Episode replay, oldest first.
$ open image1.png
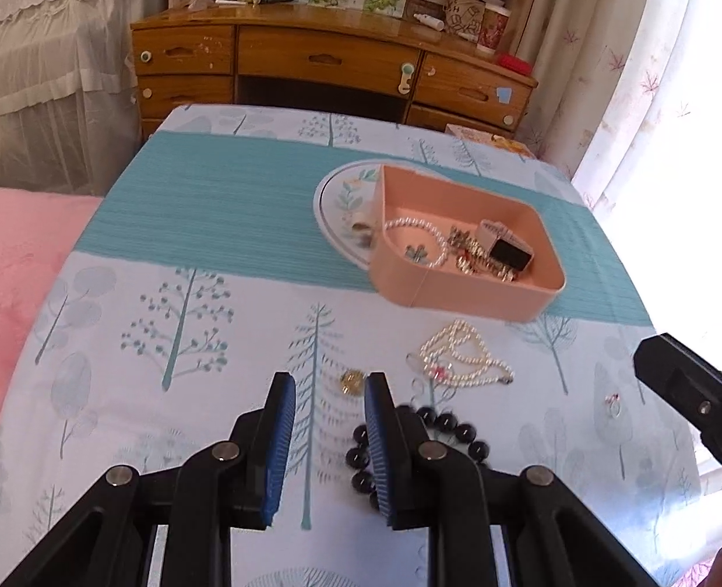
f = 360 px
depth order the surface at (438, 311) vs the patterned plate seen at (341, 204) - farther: the patterned plate seen at (341, 204)
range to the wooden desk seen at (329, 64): 82.1 centimeters
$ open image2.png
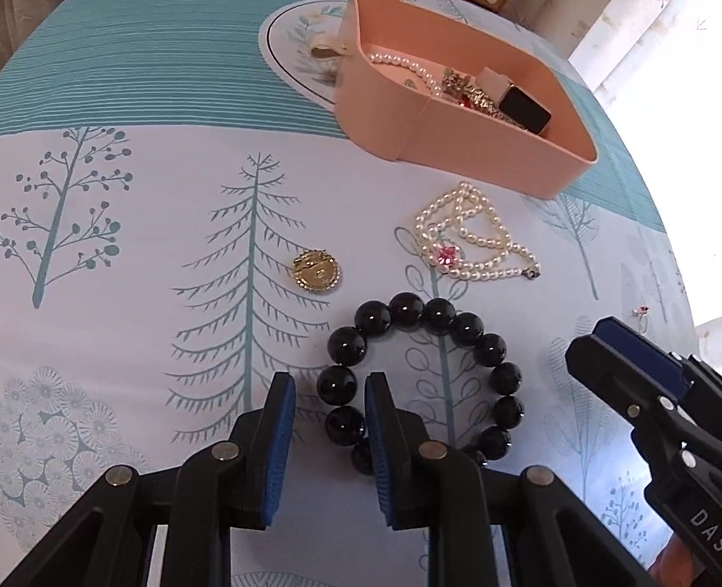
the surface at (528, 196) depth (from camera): 21.8 centimeters
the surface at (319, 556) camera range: 11.2 centimeters
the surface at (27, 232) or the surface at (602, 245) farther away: the surface at (602, 245)
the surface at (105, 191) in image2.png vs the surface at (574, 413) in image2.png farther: the surface at (574, 413) in image2.png
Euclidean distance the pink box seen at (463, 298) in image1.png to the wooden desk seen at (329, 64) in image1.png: 83.4 centimeters
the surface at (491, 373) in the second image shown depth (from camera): 15.4 centimeters
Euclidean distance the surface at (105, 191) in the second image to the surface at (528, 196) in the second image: 25.1 centimeters
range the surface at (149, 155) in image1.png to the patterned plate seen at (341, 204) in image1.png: 24.9 centimeters
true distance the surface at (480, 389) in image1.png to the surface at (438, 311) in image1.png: 7.5 centimeters
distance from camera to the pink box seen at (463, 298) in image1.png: 28.2 centimeters
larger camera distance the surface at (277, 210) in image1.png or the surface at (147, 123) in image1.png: the surface at (147, 123) in image1.png
